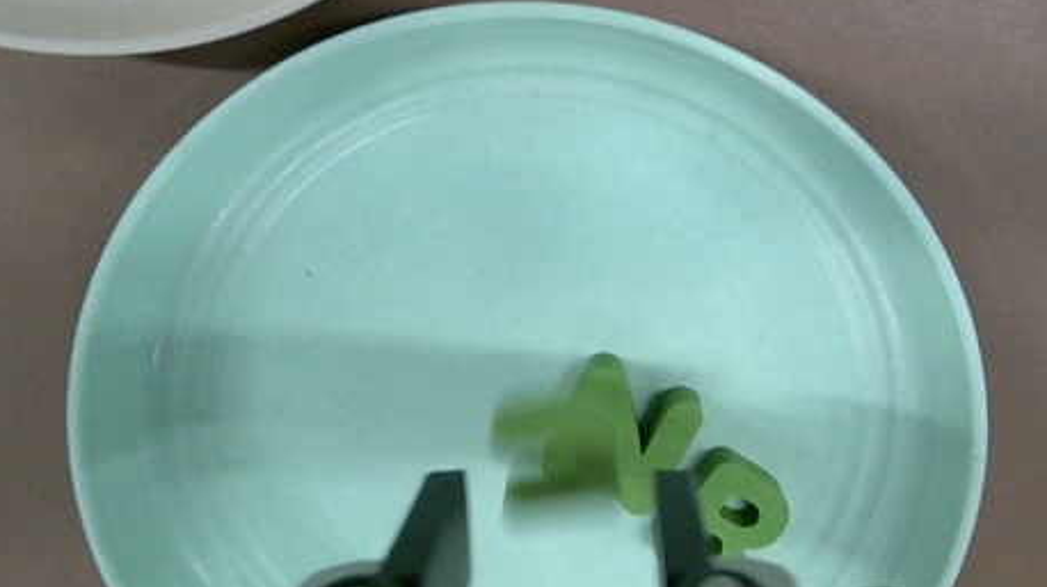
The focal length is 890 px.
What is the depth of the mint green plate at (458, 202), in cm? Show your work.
Actual size ≈ 19.3 cm
Edge pixels: (72, 368), (979, 368)
Size in the image = 979 - 72 = 907 px
Depth = focal length × actual size / size in the image = 890 × 19.3 / 907 = 18.9 cm
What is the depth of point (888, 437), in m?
0.21
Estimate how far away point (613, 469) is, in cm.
20.9
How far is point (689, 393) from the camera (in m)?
0.21
